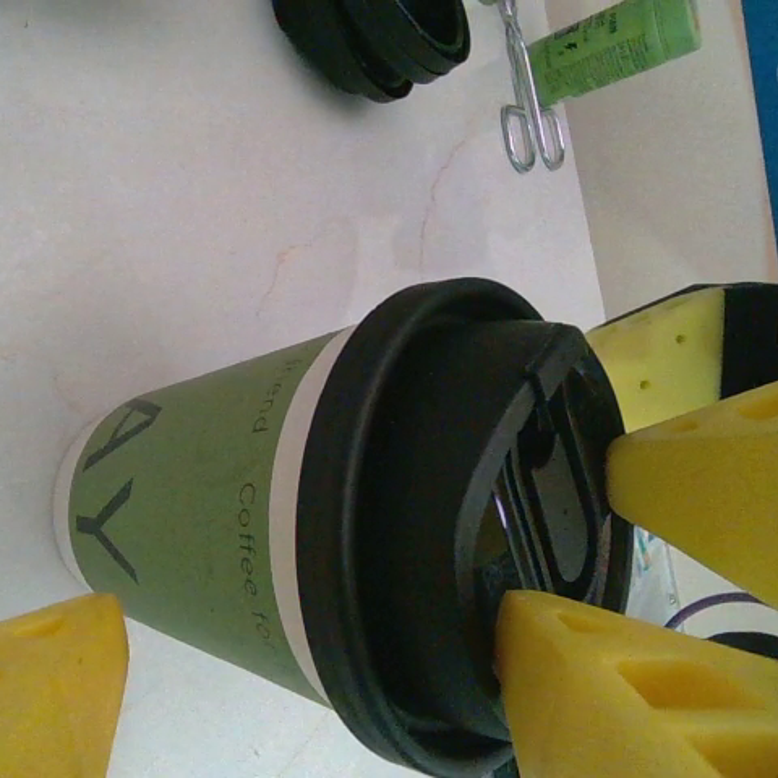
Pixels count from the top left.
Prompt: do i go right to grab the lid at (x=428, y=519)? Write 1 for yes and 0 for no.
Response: 1

